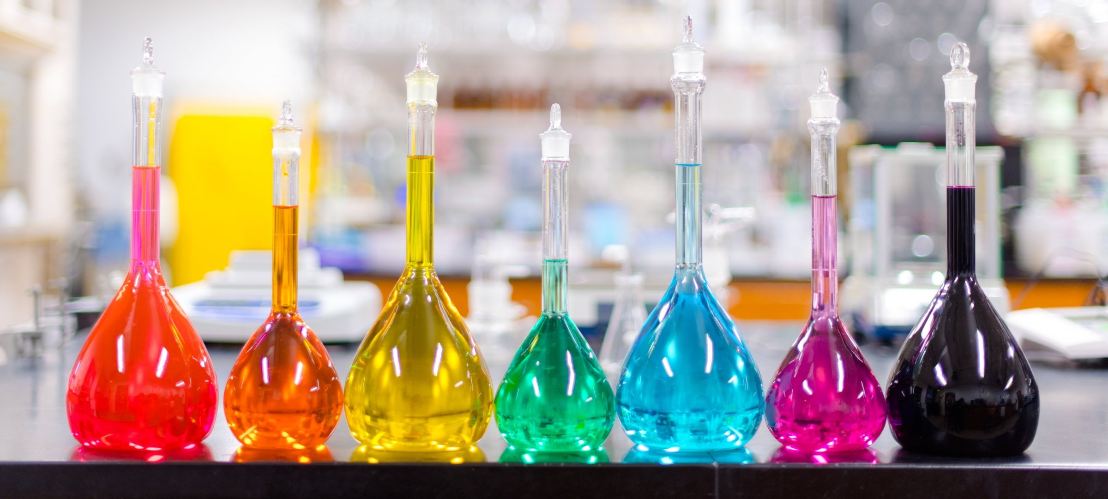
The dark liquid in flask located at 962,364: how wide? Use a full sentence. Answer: The dark liquid in flask located at 962,364 is approximately 9.4 cm in width.
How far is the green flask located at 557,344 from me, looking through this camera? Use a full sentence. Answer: The green flask located at 557,344 has a depth from the camera of 80.5 cm.
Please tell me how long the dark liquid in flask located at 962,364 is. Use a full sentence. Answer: The longest side of the dark liquid in flask located at 962,364 is approximately 18.9 cm.
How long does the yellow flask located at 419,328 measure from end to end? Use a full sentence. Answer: The longest side of the yellow flask located at 419,328 is approximately 28.0 cm.
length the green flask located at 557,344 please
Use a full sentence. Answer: A ruler laid along the green flask located at 557,344 would read about 24.1 cm.
